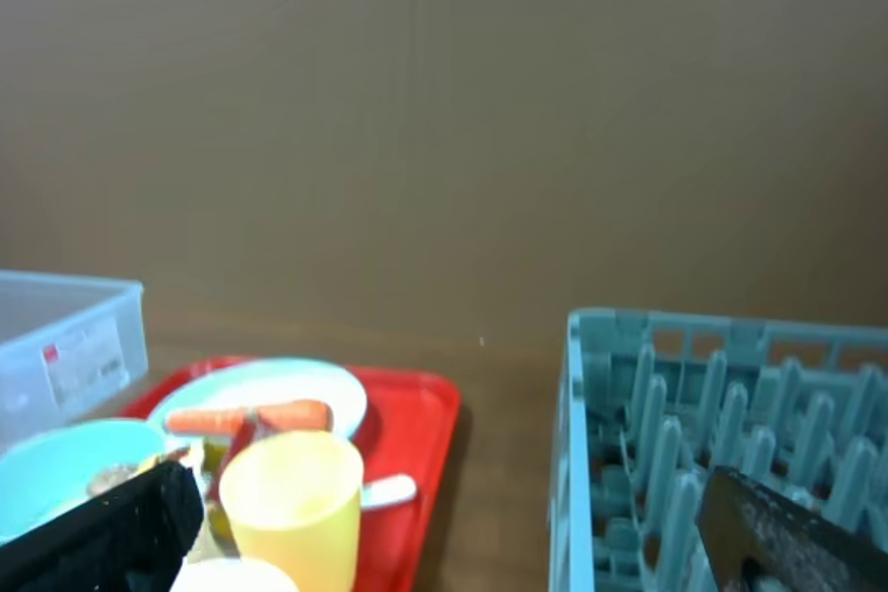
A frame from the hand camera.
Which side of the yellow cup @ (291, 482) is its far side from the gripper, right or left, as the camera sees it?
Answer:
left
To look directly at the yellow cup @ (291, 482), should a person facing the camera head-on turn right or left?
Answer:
right
